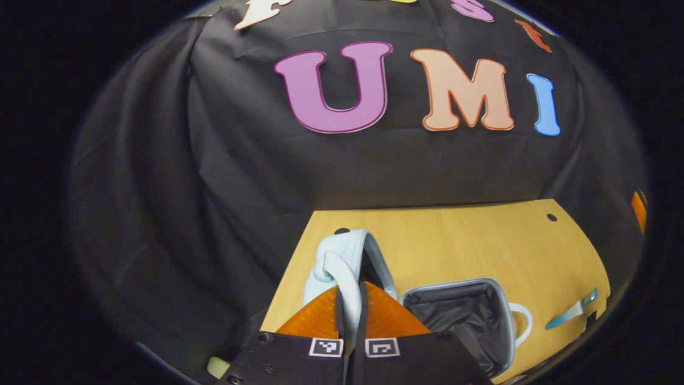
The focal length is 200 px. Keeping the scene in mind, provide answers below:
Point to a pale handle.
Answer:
(341,280)

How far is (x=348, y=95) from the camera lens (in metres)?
0.473

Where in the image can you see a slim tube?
[570, 311]

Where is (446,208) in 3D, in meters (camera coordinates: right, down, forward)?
(0.377, 0.061, 0.631)

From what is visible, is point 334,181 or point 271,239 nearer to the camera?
point 334,181

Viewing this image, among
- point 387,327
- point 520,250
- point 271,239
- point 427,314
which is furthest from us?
point 271,239

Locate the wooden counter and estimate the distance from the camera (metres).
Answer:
(466,243), 0.467 metres

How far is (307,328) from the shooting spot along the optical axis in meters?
0.074

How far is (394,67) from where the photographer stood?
15.94 inches

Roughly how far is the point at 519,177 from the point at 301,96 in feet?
2.617

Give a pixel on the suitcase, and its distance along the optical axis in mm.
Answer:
(454, 323), 259 mm

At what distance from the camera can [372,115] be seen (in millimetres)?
496

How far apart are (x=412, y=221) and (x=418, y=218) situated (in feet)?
0.090

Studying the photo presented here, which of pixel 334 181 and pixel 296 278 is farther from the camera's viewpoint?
pixel 334 181

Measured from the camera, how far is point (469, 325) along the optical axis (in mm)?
240

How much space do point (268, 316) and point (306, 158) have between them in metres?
0.528

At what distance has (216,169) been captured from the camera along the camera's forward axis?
627mm

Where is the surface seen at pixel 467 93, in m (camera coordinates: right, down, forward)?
(0.342, -0.327, 0.399)

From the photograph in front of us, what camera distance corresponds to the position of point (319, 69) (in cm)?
43.7

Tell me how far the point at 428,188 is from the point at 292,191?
483 millimetres

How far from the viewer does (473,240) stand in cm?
47.2
